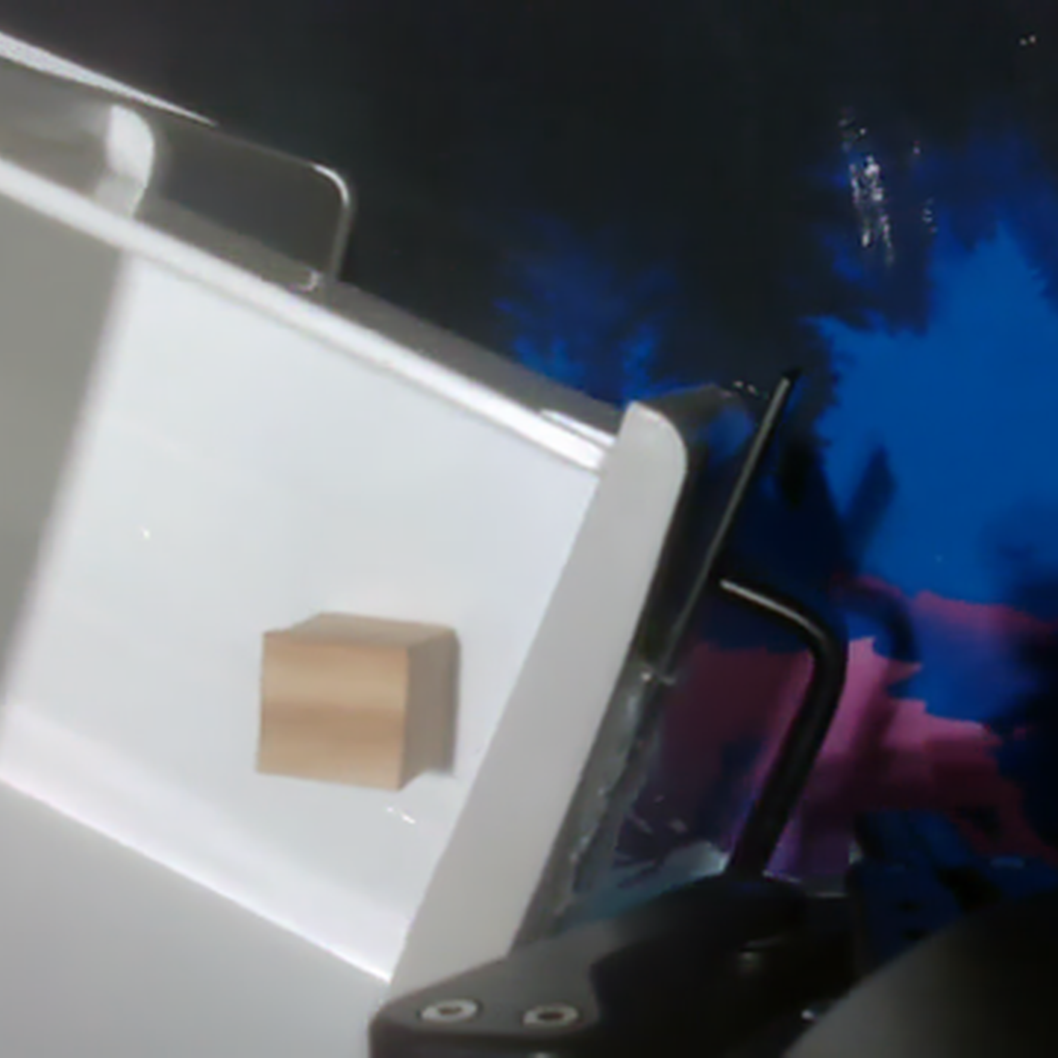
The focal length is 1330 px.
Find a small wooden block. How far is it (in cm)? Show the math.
Pixel: (357, 671)
Endpoints: (262, 691), (455, 712)
Apparent size = sqrt((455 - 262)^2 + (712 - 691)^2) = 194 px
True size: about 4.0 cm
Depth = focal length * true size / apparent size = 1330 * 4.0 / 194 = 27.4 cm
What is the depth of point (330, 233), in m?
0.39
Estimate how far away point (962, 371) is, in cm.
36.1
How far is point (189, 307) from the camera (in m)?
0.29
